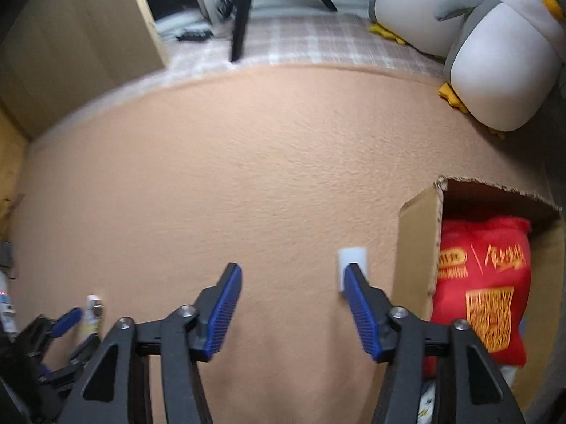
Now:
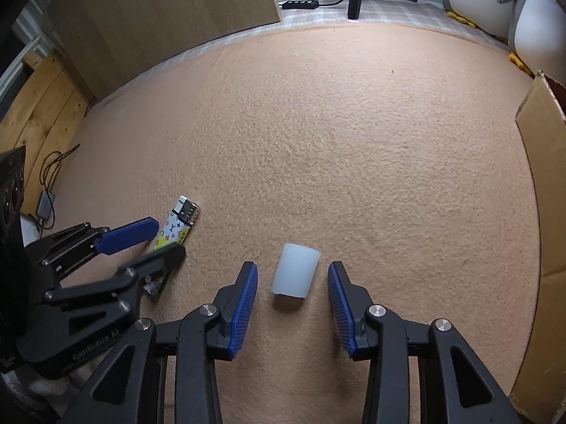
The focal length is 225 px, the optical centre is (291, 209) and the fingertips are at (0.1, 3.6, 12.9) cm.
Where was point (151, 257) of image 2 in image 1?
[83, 347]
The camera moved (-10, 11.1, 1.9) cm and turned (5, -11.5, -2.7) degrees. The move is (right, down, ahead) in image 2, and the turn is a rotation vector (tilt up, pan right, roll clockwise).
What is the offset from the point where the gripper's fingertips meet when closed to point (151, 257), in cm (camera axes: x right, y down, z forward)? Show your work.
Match in image 1: (83, 347)
Lens distortion: too large to triangulate
Estimated depth ≈ 12.3 cm
Right of the camera ≈ -9.1 cm
Down from the camera ≈ 3.1 cm
From the fingertips = (right, down, depth) − fingertips = (-9.1, 3.1, 12.3) − (0.1, 3.6, 12.9) = (-9.2, -0.5, -0.6) cm
Between the fingers? no
